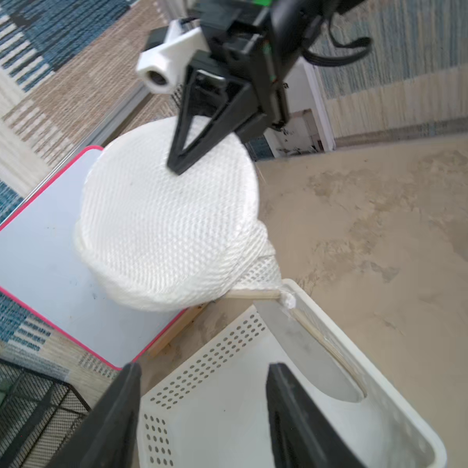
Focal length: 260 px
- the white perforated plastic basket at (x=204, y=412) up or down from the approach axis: down
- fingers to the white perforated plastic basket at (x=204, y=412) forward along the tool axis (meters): 0.207
